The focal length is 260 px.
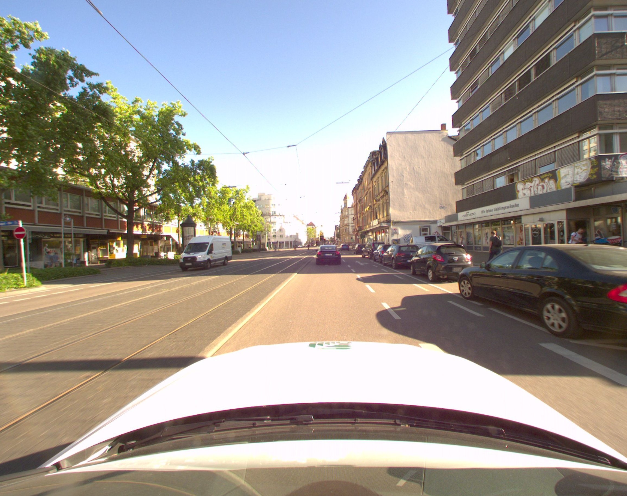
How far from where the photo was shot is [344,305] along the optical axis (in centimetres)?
709

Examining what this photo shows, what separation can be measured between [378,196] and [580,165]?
94.8 ft

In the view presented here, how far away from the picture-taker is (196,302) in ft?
26.1

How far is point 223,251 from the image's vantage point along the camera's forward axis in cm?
2371

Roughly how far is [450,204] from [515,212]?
17173 millimetres

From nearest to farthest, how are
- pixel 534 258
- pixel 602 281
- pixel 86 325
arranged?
1. pixel 602 281
2. pixel 534 258
3. pixel 86 325

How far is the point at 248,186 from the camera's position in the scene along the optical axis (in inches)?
2280

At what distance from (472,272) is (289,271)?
10.0 metres

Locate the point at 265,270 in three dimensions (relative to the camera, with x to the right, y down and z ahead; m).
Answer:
(-2.95, 1.34, 16.64)

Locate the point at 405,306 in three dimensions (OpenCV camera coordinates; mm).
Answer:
(2386, 1479, 6726)

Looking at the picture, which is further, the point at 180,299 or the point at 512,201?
the point at 512,201

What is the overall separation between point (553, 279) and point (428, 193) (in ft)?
106

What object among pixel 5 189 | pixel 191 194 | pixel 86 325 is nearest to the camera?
pixel 86 325

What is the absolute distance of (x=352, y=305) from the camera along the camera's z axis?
7.09 metres

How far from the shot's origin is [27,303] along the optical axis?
10.2 m

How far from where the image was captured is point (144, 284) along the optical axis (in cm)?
1359

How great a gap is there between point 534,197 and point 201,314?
63.9 feet

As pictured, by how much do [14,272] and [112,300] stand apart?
12698mm

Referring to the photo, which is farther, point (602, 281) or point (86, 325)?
point (86, 325)

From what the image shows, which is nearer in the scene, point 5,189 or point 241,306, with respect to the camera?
point 241,306

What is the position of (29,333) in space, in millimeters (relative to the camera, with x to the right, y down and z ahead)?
(-5721, 1709, 5711)

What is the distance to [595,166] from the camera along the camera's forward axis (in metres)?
12.4

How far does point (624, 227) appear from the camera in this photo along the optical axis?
1196 centimetres
